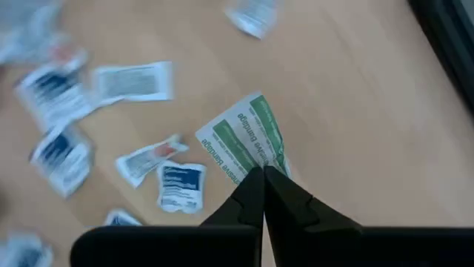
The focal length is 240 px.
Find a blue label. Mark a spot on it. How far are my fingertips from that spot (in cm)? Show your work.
Where the fingertips would meet: pixel (260, 176), depth ≈ 10.9 cm
Blue label: pixel (180, 177), depth ≈ 21.4 cm
Ahead = object depth - fingertip depth = 21.4 - 10.9 = 10.5 cm
Right of the fingertips ≈ -6.1 cm
Down from the fingertips ≈ 1.9 cm
Total distance = √(ahead² + right² + down²) = √(10.5² + (-6.1)² + 1.9²) = 12.3 cm
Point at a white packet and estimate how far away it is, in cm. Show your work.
Pixel: (135, 164)
Opposite edges: (122, 176), (178, 135)
Span in pixels = √((178 - 122)² + (176 - 135)²) = 69 px
Physical span ≈ 6.1 cm
Distance = focal length · physical span / span in pixels = 240 · 6.1 / 69 = 21.2 cm
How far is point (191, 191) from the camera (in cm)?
21.6
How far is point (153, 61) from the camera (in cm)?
19.8
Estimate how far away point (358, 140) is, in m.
0.216
